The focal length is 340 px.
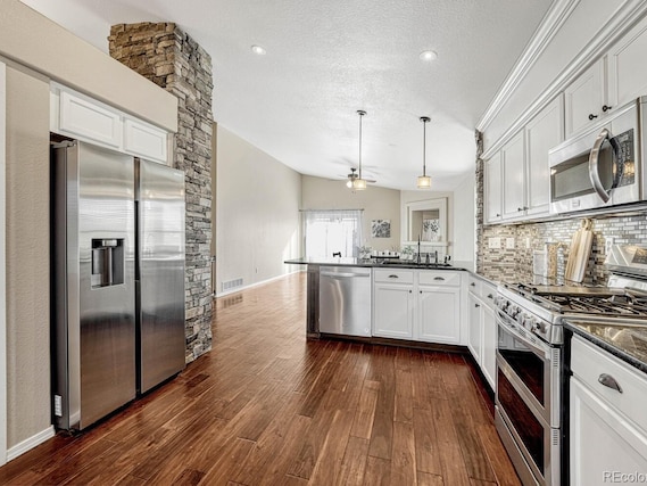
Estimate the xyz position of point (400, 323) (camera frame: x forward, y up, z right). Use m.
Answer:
(3.73, -0.88, 0.84)

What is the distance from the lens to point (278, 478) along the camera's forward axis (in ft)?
5.61

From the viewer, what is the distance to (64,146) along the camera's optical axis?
6.73 feet

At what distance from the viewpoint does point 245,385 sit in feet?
9.13

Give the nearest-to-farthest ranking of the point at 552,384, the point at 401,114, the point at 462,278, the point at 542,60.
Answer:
1. the point at 552,384
2. the point at 542,60
3. the point at 462,278
4. the point at 401,114

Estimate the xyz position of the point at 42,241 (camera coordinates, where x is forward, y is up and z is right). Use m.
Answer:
(1.99, 0.01, -1.70)

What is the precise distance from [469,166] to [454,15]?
16.0 feet

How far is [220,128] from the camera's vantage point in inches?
258

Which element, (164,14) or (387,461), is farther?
(164,14)

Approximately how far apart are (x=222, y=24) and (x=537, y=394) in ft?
11.5

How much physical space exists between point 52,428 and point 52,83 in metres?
2.16

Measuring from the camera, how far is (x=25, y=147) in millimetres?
1892

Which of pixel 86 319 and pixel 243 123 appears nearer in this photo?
pixel 86 319

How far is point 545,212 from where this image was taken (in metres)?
2.44

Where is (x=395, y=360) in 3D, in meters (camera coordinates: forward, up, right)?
(3.43, -1.18, 0.71)

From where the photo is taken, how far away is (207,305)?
139 inches

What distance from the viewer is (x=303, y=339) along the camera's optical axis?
4036 millimetres

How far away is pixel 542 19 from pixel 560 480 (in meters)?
2.67

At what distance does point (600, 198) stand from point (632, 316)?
62 centimetres

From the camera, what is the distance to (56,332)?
2.05 m

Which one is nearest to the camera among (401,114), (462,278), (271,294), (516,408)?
(516,408)

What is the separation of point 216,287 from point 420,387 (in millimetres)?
4718

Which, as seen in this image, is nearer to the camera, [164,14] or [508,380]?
[508,380]
